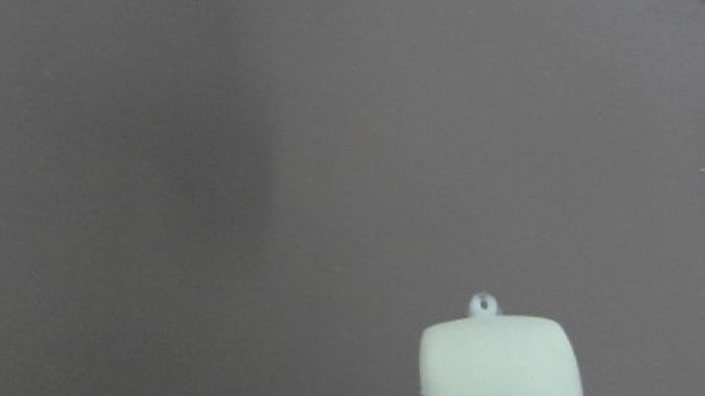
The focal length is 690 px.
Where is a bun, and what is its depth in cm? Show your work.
Location: (504, 393)
Edge pixels: (420, 379), (580, 379)
Span in the image = 580 - 420 = 160 px
True span ≈ 3.3 cm
Depth = focal length × true span / span in the image = 690 × 3.3 / 160 = 14.2 cm
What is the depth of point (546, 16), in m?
0.35
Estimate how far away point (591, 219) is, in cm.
33.4
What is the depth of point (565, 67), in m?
0.35
